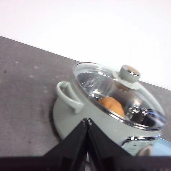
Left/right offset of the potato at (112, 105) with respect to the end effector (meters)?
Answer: 0.058 m to the right
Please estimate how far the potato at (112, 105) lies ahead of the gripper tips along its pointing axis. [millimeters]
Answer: about 235 mm
